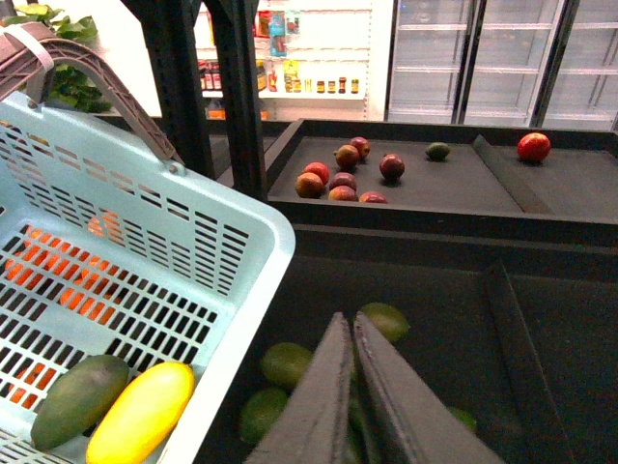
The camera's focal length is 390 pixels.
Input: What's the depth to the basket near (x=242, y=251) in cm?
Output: approximately 38.3 cm
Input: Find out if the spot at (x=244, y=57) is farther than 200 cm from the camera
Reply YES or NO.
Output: NO
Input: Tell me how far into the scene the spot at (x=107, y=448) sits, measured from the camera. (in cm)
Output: approximately 34.1 cm
